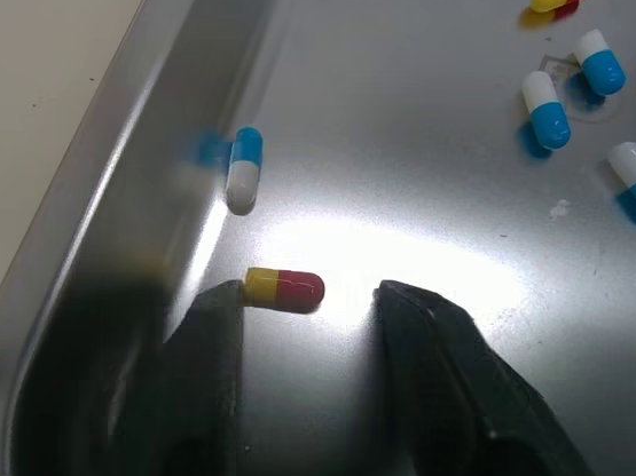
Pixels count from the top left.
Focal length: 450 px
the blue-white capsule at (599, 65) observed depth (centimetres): 12
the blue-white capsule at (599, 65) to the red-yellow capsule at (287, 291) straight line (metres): 0.10
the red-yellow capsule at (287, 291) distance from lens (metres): 0.10
